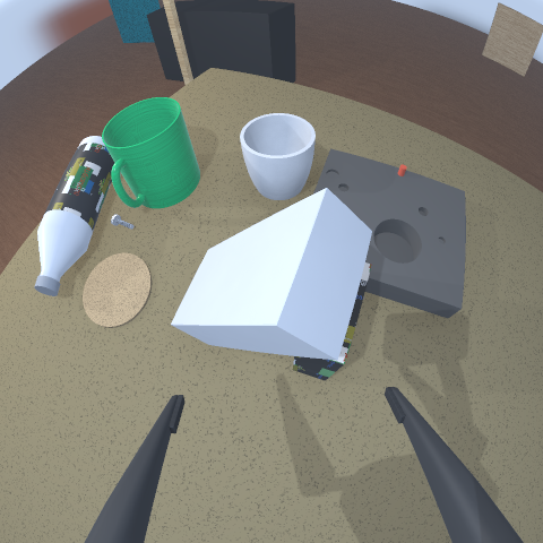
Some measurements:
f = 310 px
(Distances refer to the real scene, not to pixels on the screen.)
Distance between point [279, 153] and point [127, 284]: 10 inches
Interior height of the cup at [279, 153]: 3 inches
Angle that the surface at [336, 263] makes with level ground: 40 deg
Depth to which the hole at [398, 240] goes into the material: 1 inch
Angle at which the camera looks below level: 63 deg
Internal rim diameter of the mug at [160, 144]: 4 inches
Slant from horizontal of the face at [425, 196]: 0 deg
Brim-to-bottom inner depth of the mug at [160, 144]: 4 inches
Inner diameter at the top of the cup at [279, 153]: 3 inches
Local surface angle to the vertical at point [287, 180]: 6 deg
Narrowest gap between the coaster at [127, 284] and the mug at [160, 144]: 2 inches
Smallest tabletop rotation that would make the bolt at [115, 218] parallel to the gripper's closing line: 27 deg
